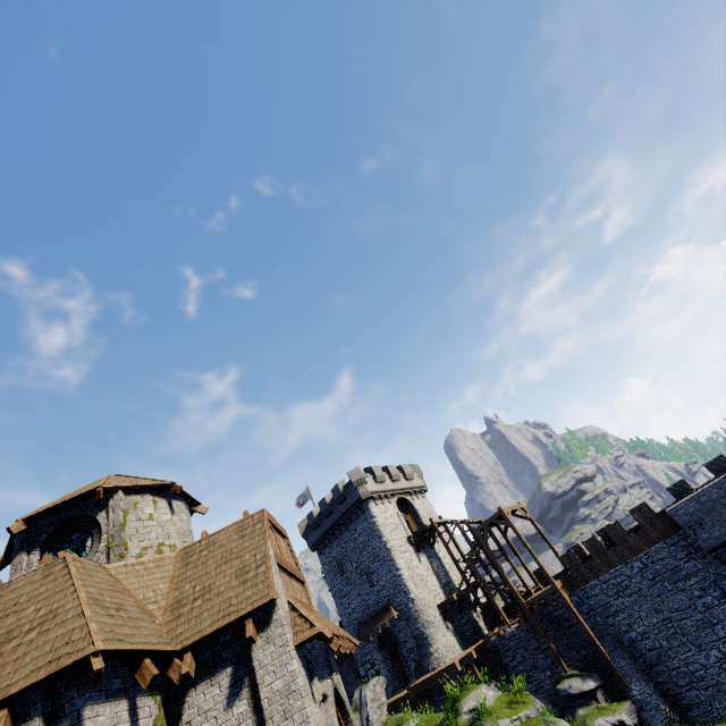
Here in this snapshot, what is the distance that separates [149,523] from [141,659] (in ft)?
19.2

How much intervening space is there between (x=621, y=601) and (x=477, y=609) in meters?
13.6

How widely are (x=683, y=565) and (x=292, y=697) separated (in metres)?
25.8

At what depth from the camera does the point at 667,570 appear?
22641 millimetres

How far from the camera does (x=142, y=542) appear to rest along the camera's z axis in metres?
12.2

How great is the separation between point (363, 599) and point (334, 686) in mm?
26269

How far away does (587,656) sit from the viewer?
965 inches

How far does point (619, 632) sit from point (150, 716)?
93.2 feet

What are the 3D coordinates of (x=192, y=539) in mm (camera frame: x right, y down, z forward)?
(-6786, 7012, 14430)

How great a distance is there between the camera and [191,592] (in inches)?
408

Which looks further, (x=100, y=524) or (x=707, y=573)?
(x=707, y=573)

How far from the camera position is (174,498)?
14375 millimetres

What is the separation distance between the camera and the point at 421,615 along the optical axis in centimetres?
2973

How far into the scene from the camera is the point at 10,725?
611 cm

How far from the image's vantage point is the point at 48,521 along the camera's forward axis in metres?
12.5

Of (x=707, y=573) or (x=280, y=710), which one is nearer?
(x=280, y=710)

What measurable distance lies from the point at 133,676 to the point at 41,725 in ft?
6.05

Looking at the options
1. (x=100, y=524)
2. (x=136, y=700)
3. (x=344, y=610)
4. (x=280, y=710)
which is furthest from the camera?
(x=344, y=610)

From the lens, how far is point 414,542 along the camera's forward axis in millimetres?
34781

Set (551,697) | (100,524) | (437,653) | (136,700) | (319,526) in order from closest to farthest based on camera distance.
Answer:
(136,700) < (100,524) < (551,697) < (437,653) < (319,526)

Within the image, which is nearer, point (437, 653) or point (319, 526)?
point (437, 653)

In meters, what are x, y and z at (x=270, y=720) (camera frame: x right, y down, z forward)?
(-2.07, 8.03, 8.14)

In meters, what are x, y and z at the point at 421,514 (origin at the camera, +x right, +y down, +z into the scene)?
(6.25, 16.21, 38.84)
